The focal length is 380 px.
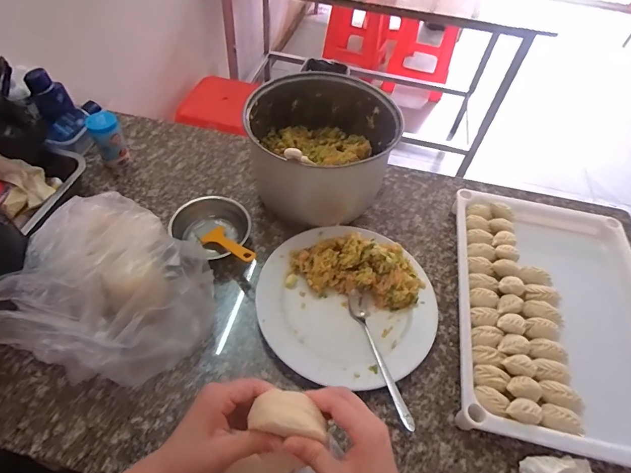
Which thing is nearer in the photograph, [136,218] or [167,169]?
[136,218]

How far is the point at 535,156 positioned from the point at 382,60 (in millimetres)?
1017

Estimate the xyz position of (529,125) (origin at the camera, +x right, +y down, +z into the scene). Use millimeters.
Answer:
(1229, -640, 2238)

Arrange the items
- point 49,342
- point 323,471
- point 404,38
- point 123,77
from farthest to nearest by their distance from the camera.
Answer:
point 404,38, point 123,77, point 49,342, point 323,471

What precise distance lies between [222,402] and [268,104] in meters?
0.460

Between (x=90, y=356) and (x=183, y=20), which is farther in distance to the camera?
(x=183, y=20)

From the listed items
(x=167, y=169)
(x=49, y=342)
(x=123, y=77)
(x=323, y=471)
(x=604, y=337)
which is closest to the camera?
(x=323, y=471)

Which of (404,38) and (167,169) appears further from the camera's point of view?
(404,38)

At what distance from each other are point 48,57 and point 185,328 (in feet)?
2.560

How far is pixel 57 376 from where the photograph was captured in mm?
465

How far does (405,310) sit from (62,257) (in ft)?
1.481

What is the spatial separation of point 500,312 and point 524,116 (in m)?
2.166

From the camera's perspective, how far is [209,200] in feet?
2.008

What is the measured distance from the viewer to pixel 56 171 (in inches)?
24.66

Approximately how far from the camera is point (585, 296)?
61.0 cm

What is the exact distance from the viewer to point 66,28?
34.11 inches

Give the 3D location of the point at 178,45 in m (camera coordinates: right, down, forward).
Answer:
(-0.451, -0.629, 1.239)

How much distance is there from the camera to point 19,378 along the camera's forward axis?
0.460 metres

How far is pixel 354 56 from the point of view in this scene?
2.362 metres

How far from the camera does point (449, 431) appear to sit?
1.511 feet

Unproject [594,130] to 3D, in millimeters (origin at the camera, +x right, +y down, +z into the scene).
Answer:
(1567, -596, 2196)

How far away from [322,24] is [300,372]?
2.639 metres

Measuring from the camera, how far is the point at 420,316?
530 mm
